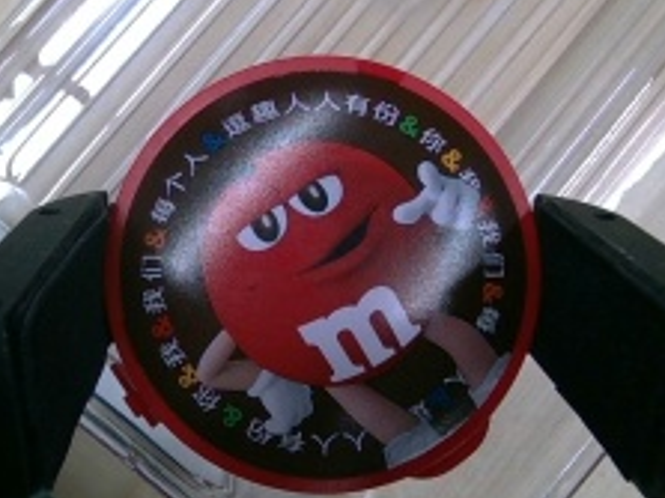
camera to the point at column 550, row 55 distance pls
A rough figure will do. Along the camera's viewing axis, the point at column 550, row 55 is 8 inches out.
Find the depth of the point at column 213, row 165. A rough figure will do. The point at column 213, row 165 is at a depth of 3 inches.
depth of the point at column 183, row 496
A rough figure will do. The point at column 183, row 496 sits 7 inches from the camera.
Are the camera and the point at column 40, row 114 separated by more than 9 inches? nope
Is it more than 2 inches from the camera to the point at column 660, row 329? yep
So how far away from us is the point at column 436, row 7 in this picture? A rough figure will do. The depth of the point at column 436, row 7 is 7 inches.
depth from camera for the point at column 290, row 234
A rough figure will do. The scene depth at the point at column 290, row 234 is 3 inches.
The point at column 40, row 114 from the point at column 213, row 165, distance? A rough figure will do. The point at column 213, row 165 lies at a distance from the point at column 40, row 114 of about 5 inches.
